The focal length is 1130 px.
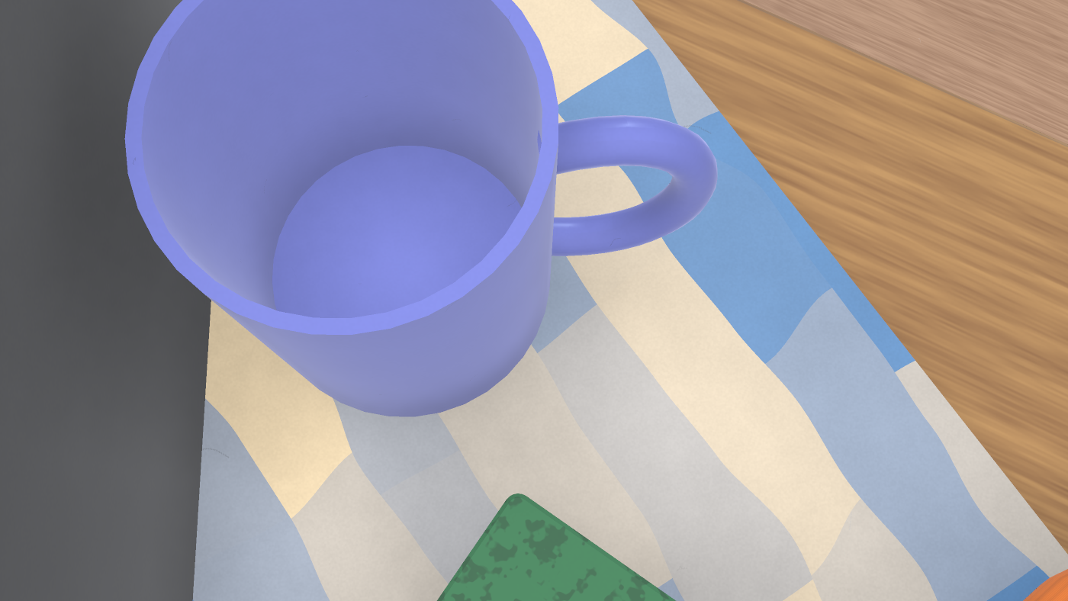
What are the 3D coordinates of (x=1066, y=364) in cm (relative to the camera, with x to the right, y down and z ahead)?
(14.6, 1.8, 31.1)

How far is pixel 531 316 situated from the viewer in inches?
10.88

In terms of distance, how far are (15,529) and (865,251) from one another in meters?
0.226

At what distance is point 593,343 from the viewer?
1.018 feet

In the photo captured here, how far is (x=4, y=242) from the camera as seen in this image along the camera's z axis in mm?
190

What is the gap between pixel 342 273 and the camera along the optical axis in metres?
0.310

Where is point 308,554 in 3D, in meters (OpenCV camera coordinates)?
(-0.059, 0.067, 0.297)

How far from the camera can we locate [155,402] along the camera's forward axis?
0.266 meters

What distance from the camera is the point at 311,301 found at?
0.309 m

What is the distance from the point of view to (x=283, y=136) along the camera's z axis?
28.0cm

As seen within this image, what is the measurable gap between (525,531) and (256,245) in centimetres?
10.1

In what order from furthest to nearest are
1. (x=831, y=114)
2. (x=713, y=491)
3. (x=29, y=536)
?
1. (x=831, y=114)
2. (x=713, y=491)
3. (x=29, y=536)

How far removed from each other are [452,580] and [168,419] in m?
0.080

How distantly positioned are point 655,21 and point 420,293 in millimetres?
107

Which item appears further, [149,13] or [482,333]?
[149,13]

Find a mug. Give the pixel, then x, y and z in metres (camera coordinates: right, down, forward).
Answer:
(381, 184), at (-0.042, -0.032, 0.316)

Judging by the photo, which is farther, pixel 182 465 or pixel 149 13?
pixel 182 465

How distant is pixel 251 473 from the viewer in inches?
11.89
